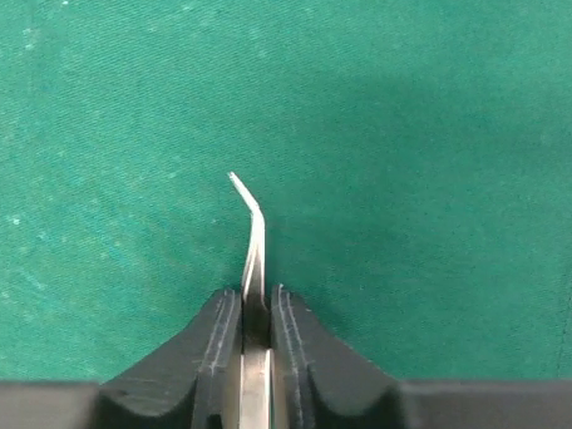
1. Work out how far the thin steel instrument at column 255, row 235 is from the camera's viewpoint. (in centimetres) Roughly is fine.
15
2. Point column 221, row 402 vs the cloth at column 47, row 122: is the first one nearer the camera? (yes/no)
Yes
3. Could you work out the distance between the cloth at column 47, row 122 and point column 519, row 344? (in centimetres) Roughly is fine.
16
